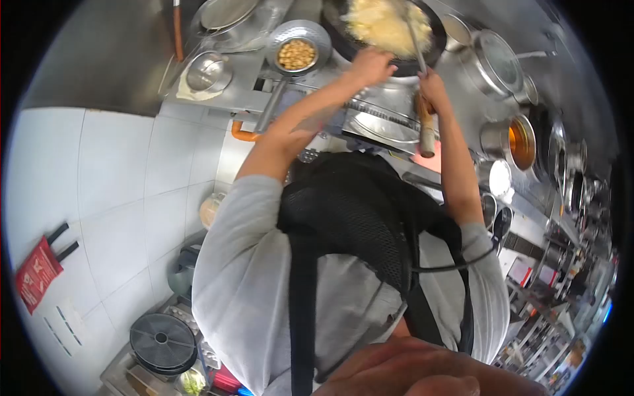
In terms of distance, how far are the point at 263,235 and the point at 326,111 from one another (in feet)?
0.871

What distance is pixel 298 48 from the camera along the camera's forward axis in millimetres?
562

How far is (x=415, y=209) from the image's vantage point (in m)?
0.235

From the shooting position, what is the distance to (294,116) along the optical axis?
0.337 m

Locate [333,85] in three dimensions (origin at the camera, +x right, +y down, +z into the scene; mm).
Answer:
(34, -235, 348)

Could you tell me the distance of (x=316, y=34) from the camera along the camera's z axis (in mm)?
530

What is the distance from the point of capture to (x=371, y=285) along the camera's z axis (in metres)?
0.192

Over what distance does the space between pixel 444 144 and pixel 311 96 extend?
300 mm

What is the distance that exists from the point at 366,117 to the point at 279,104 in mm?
284

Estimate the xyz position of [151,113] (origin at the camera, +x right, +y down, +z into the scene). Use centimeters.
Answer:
(-74.4, -41.2, 61.2)

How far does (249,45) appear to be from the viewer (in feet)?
1.810

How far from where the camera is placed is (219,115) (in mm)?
1170

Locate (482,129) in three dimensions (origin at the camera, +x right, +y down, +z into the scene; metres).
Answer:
(0.760, -0.346, 0.639)

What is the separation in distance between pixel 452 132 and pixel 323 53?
51.0 cm

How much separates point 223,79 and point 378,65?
0.560 metres

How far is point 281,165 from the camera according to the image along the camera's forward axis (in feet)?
1.012

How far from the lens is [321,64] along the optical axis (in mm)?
581
